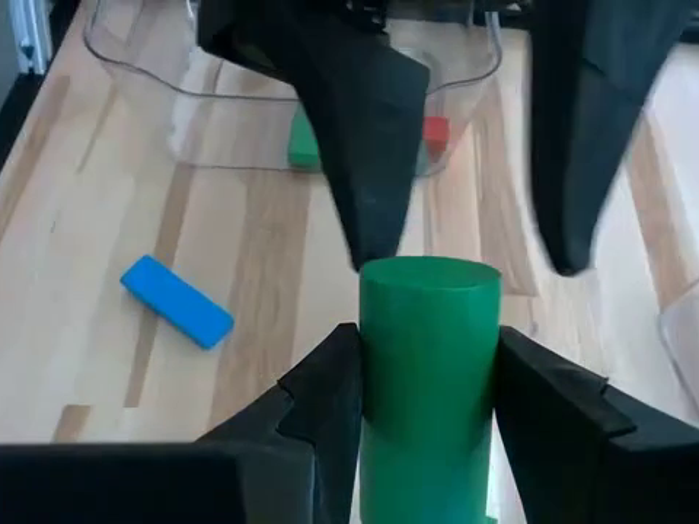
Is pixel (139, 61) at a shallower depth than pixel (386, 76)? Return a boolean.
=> False
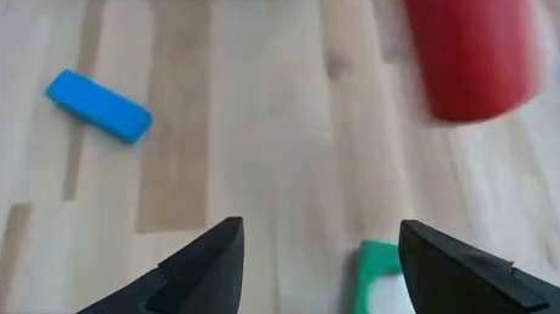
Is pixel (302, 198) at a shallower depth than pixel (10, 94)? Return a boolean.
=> True
